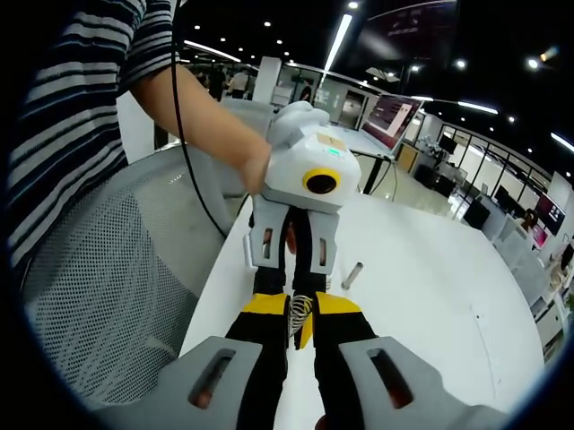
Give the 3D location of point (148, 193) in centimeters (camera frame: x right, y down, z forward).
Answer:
(-18.4, -2.4, 18.6)

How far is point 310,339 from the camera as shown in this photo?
207 mm

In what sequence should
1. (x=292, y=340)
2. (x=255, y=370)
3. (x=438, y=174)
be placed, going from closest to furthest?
(x=255, y=370) < (x=292, y=340) < (x=438, y=174)

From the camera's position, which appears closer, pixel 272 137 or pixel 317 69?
pixel 272 137

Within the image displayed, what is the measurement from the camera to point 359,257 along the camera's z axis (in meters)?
0.364

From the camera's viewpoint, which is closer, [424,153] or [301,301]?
[301,301]

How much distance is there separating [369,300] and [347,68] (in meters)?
6.381

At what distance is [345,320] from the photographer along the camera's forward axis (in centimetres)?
7.3

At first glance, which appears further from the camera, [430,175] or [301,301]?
[430,175]

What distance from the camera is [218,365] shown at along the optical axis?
0.046 m

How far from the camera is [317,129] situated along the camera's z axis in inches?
5.37

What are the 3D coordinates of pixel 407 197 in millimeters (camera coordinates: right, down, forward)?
(2094, -269, 3109)

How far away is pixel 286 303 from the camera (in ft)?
0.315

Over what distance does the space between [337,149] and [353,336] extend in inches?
4.63

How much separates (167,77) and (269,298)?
0.283 meters

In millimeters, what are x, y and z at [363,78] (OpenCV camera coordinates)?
(2155, -4222, 4637)

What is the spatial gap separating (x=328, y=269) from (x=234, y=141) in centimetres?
16.9

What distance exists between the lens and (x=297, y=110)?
5.20 inches

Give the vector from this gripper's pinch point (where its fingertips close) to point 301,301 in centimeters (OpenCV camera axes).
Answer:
(0.1, 1.1, 1.7)

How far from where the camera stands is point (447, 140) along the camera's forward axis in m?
3.349

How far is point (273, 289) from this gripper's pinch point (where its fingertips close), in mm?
24

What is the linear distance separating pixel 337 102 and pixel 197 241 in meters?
5.889

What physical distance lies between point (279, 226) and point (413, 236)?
0.482 meters

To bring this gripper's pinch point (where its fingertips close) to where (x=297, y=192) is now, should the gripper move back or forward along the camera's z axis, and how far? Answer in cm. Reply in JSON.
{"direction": "forward", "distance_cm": 2.4}

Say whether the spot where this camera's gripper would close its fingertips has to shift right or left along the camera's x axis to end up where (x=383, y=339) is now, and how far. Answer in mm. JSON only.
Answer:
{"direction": "right", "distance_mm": 30}

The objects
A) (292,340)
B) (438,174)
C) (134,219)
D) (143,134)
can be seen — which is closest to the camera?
(134,219)

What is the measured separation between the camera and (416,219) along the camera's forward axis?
1.903ft
